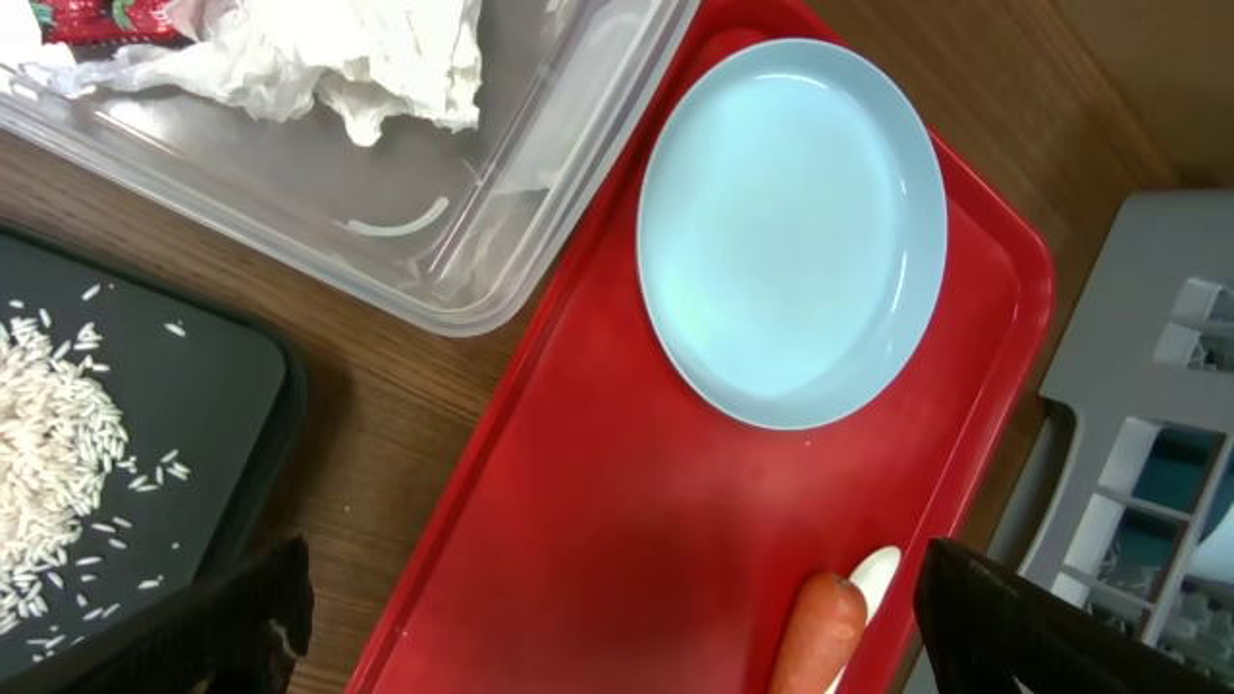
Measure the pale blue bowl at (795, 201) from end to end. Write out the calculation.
True size: about 18.7 cm
Endpoints: (791, 41), (791, 428)
Size in the image = 428 - 41 = 387 px
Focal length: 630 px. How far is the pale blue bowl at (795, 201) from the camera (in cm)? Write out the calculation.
Distance from the camera = focal length * true size / size in the image = 630 * 18.7 / 387 = 30.4 cm
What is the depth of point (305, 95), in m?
0.207
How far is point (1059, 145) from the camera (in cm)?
39.9
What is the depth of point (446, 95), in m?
0.218
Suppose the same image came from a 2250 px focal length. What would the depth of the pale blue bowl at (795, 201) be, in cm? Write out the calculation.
Distance from the camera = focal length * true size / size in the image = 2250 * 18.7 / 387 = 108.7 cm
